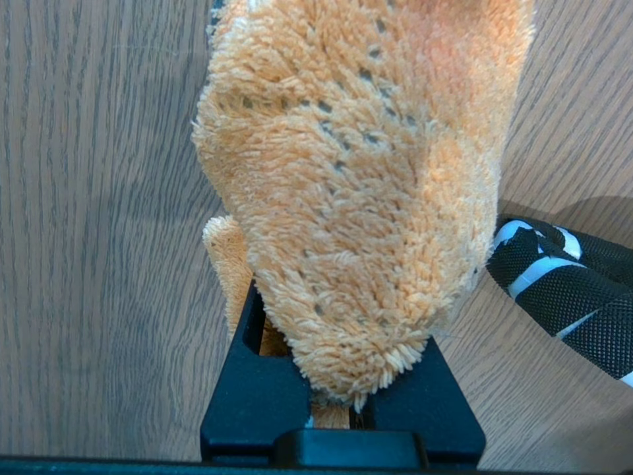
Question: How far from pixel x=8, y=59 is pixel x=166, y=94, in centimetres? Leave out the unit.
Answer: 8.2

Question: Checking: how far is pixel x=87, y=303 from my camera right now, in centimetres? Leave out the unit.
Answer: 28.8

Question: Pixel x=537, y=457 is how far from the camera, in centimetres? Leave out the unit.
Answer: 39.3

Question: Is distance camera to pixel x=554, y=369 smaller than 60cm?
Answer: yes

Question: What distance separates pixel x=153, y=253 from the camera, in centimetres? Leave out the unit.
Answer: 27.1

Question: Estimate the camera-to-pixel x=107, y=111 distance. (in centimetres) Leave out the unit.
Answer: 22.4

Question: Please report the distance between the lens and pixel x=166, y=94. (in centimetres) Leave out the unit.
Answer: 22.2

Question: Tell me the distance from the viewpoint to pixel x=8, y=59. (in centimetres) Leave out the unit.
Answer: 20.7

